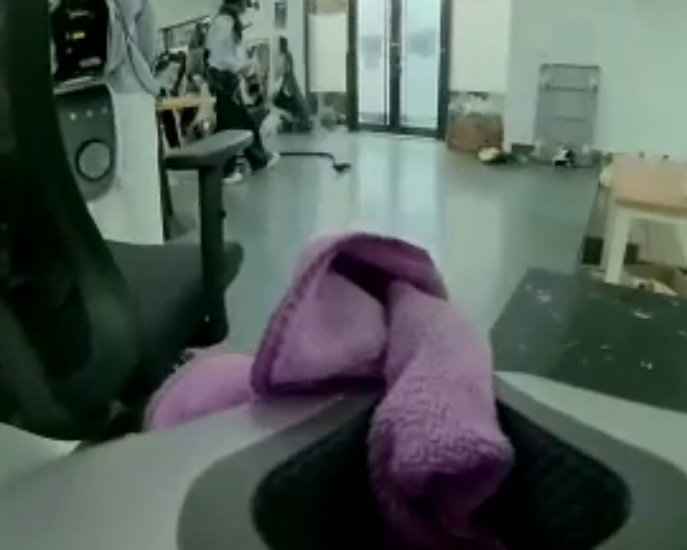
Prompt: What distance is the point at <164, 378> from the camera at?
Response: 0.63 meters

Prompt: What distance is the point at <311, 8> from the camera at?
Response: 4.73 meters

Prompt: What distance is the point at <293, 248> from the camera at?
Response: 2.21 meters

